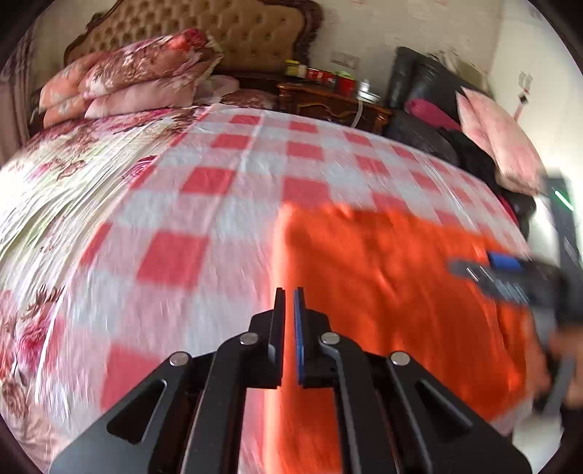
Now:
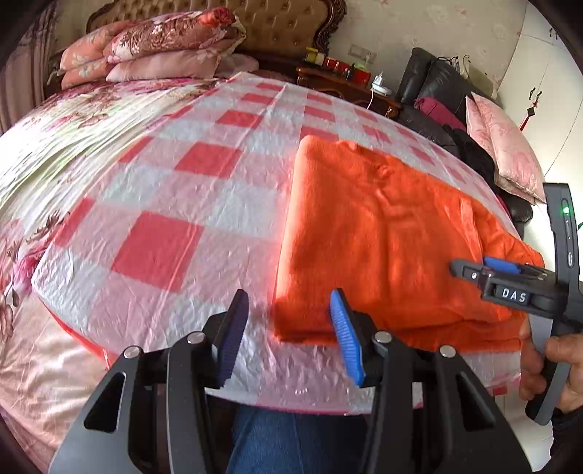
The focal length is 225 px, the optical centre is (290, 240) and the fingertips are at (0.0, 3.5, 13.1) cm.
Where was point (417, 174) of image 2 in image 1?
[425, 226]
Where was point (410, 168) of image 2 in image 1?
[416, 219]
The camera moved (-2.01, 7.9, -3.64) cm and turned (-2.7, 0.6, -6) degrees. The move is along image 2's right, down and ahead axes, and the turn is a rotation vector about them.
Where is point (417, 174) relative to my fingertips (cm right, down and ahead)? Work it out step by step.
Same point in image 1: (425, 226)
Lens distortion: too large to triangulate
Estimated depth ≈ 25.7 cm
Right of the camera ≈ 17.1 cm
Down from the camera ≈ -8.8 cm
Offset = (right, down, depth) - fingertips = (17.1, -8.8, 25.7) - (0.0, 3.5, 13.1) = (17.1, -12.3, 12.6) cm
Between the fingers? no
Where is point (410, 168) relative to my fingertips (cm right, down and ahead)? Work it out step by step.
Same point in image 1: (416, 219)
Lens distortion: too large to triangulate
Estimated depth ≈ 26.1 cm
Right of the camera ≈ 16.1 cm
Down from the camera ≈ -9.7 cm
Offset = (right, down, depth) - fingertips = (16.1, -9.7, 26.1) - (0.0, 3.5, 13.1) = (16.1, -13.2, 13.0) cm
Between the fingers? no
